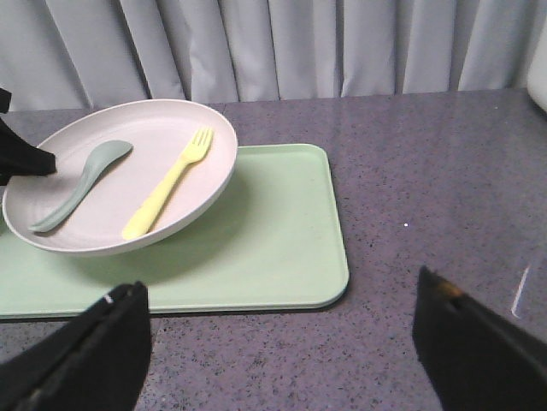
Is the left half of the image free of the part of the plate near (158,128)?

No.

Would the centre of the photo get closer to the plate near (158,128) if the plate near (158,128) were nudged slightly rightward?

Yes.

